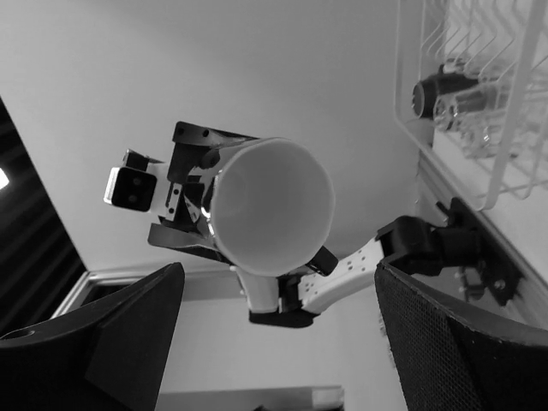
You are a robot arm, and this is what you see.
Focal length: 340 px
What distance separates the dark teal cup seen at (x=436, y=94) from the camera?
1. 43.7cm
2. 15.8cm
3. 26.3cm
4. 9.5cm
1. 43.7cm
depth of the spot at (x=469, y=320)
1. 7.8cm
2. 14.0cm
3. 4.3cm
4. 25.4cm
1. 7.8cm
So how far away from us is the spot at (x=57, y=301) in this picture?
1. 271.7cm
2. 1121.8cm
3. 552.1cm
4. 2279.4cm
1. 271.7cm
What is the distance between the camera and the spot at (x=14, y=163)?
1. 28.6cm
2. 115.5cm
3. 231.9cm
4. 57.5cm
3. 231.9cm
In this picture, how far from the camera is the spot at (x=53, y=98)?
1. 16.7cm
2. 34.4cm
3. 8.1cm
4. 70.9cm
4. 70.9cm
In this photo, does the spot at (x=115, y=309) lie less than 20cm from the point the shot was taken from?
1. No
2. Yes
2. Yes
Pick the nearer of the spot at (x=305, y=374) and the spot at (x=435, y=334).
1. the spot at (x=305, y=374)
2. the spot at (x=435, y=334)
2. the spot at (x=435, y=334)
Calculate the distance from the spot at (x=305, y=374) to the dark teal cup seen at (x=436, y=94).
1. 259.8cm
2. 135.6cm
1. 259.8cm
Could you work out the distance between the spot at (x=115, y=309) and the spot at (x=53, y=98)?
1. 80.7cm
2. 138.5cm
1. 80.7cm
